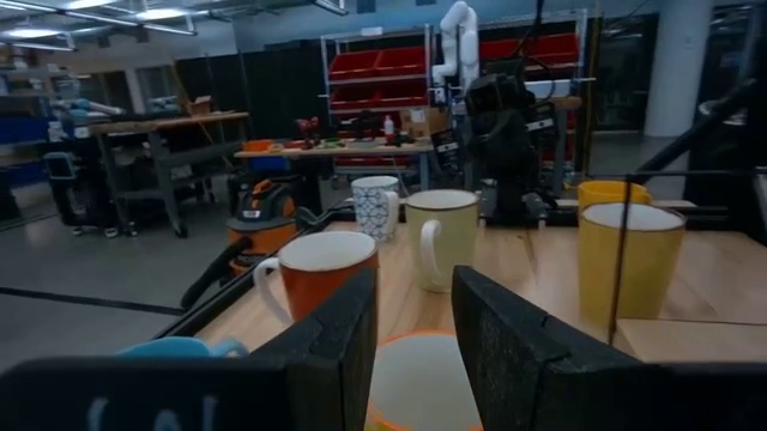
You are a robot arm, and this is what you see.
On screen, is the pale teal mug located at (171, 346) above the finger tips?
no
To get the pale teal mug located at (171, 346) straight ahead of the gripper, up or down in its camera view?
down
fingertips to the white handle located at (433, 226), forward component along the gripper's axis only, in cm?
32.8 centimetres
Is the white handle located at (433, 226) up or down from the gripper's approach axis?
down
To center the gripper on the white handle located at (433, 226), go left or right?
right
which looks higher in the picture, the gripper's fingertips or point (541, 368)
the gripper's fingertips
